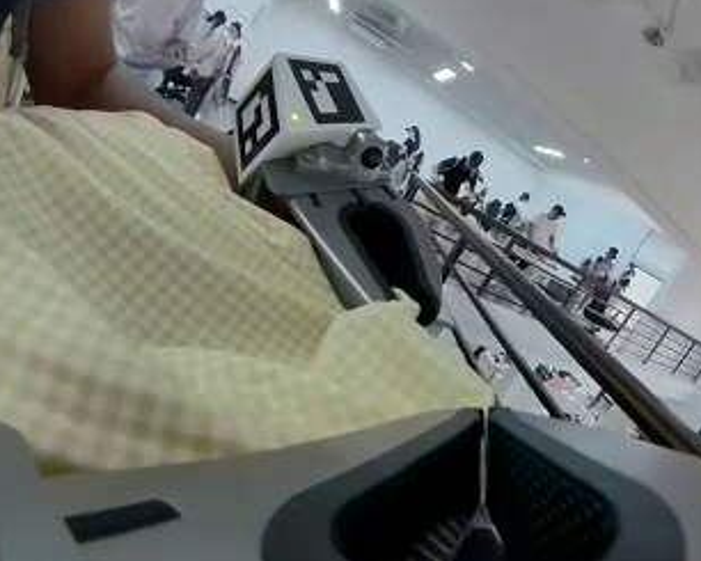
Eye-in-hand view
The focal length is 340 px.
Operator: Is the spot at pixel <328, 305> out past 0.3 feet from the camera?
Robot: yes
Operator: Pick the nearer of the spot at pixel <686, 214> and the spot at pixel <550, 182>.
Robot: the spot at pixel <686, 214>
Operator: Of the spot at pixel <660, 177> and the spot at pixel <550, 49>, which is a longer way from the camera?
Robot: the spot at pixel <660, 177>
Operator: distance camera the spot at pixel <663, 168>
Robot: 10.1 feet
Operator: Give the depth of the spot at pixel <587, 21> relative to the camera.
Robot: 7.7 feet
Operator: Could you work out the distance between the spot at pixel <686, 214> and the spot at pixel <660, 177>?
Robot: 3.1 feet
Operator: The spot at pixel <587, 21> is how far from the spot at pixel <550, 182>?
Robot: 10.3 feet
